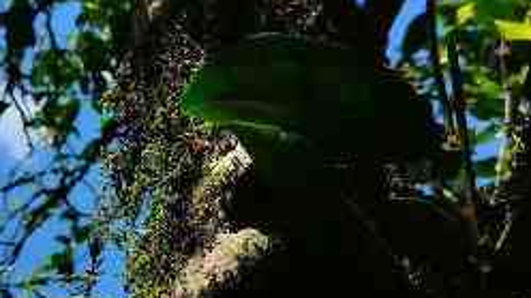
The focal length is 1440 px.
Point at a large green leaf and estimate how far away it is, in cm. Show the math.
Location: (311, 101)
Endpoints: (191, 80), (435, 129)
Apparent size = √((435 - 191)² + (129 - 80)²) = 249 px
Actual size ≈ 10.5 cm
Depth = focal length × actual size / apparent size = 1440 × 10.5 / 249 = 60.7 cm
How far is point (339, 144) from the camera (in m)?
0.628
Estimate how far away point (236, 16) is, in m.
0.794
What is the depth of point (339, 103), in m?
0.613
